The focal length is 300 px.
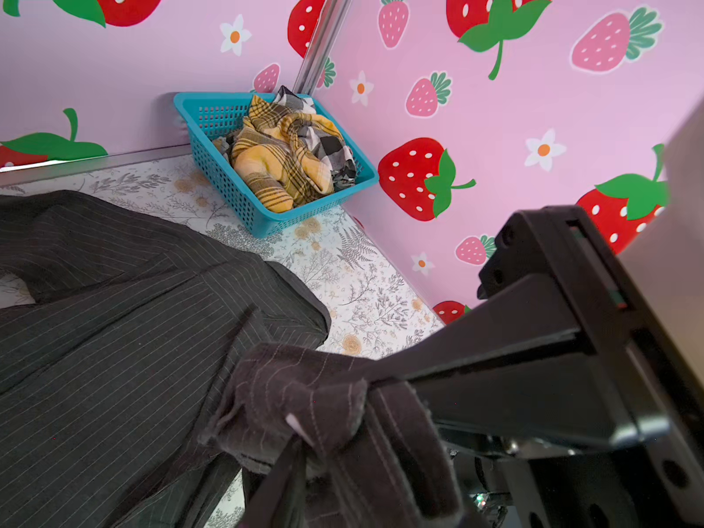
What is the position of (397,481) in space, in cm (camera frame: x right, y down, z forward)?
(1.1, 4.9, 6.9)

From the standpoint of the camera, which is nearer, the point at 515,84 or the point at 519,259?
the point at 519,259

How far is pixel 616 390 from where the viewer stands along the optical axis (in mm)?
70

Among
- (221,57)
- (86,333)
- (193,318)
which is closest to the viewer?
(86,333)

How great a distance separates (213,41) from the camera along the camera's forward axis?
0.514 m

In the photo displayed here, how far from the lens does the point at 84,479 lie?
0.978ft

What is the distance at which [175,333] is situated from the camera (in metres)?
0.406

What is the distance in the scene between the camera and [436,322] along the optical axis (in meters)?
0.699

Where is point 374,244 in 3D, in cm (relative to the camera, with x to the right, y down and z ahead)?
(5.7, -4.3, 73.5)

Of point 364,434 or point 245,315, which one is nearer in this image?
point 364,434

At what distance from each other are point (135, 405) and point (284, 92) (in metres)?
0.583

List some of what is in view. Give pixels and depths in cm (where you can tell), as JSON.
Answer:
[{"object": "plaid", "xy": [273, 160], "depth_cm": 52.2}, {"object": "basket", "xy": [209, 137]}, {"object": "shirt", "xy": [91, 365], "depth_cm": 34.1}]

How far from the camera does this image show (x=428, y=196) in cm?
67.1

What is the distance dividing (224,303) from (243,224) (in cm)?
16.9

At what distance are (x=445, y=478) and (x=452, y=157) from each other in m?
0.627

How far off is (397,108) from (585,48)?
0.322 meters

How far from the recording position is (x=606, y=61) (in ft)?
1.427

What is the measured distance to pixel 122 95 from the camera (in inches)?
18.64
